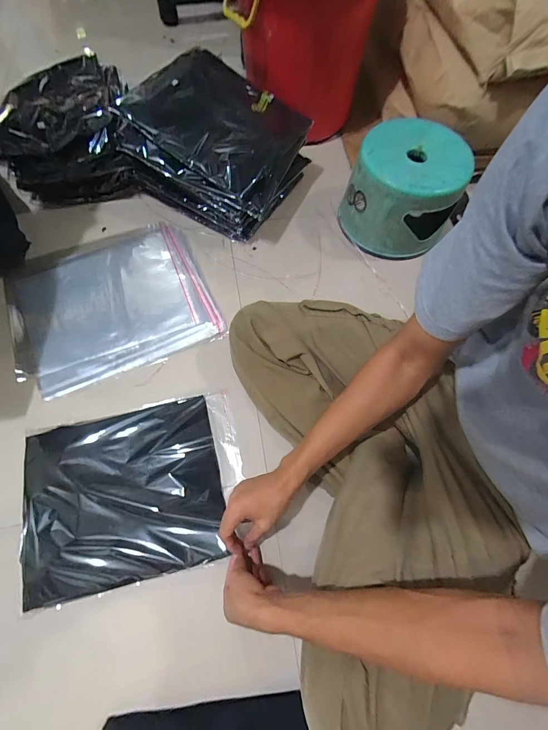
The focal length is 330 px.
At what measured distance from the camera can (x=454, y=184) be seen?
0.643 meters

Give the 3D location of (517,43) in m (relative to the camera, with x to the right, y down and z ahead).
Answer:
(0.487, -0.643, 0.655)

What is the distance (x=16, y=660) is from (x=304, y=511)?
46.0 cm

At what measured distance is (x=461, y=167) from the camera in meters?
0.655

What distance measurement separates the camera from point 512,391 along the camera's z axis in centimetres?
41.1

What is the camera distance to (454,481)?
454 millimetres

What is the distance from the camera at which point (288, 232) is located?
31.48 inches

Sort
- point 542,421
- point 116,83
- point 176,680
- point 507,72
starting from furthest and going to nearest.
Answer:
point 116,83 → point 507,72 → point 176,680 → point 542,421

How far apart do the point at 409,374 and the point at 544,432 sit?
152mm

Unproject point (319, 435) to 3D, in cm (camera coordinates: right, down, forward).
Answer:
(6.6, 10.1, 46.9)

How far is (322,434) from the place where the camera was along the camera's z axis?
468 mm

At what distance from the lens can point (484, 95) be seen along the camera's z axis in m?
0.731

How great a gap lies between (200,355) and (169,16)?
52.12 inches

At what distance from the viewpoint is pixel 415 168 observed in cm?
66.9

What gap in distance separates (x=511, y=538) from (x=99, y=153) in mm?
1001

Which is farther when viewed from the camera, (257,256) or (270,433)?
(257,256)

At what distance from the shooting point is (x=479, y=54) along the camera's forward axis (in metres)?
0.699

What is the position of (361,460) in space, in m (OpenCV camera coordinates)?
(0.136, 0.148, 0.508)

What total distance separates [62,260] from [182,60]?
19.92 inches

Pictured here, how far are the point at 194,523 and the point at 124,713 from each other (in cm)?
25.6

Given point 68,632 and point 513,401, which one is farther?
point 68,632

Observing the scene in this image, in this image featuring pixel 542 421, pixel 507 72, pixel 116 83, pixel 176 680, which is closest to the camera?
pixel 542 421

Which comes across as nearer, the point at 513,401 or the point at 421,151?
the point at 513,401
